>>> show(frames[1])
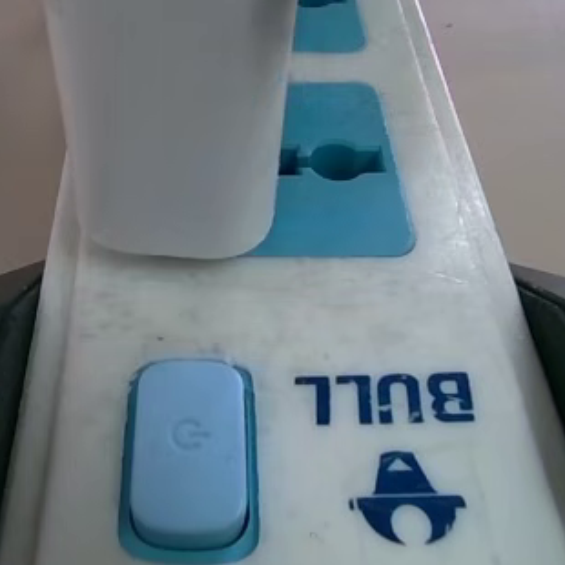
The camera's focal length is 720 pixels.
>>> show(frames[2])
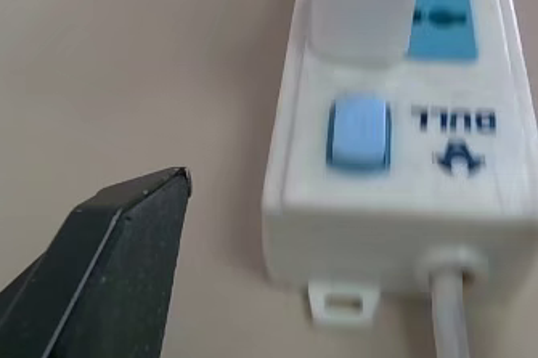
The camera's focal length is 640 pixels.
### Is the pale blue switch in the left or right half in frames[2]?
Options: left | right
right

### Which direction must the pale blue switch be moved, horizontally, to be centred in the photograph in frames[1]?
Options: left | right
right

